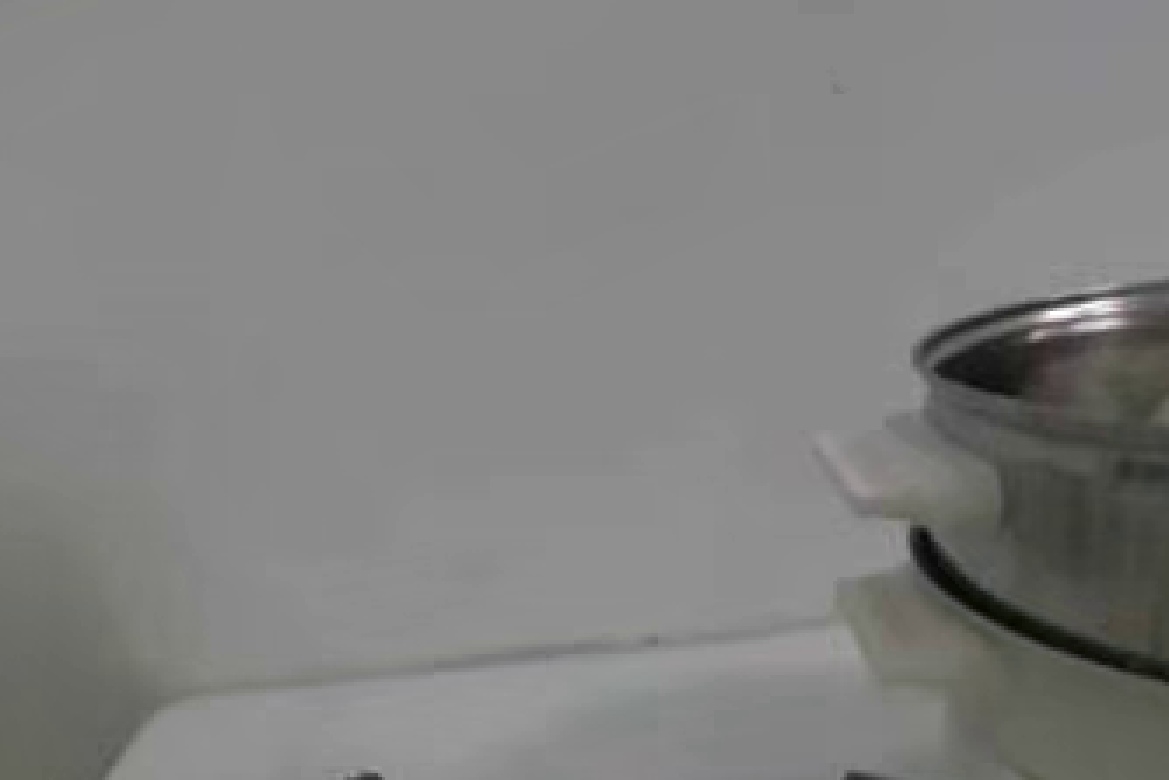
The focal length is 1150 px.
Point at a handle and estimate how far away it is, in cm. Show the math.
Pixel: (908, 477)
Endpoints: (827, 473), (995, 473)
Apparent size = 995 − 827 = 168 px
Actual size ≈ 5.3 cm
Distance = focal length × actual size ÷ apparent size = 1150 × 5.3 ÷ 168 = 36.3 cm
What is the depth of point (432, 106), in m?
0.64
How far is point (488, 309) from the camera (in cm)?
67.2
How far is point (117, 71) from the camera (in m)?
0.63
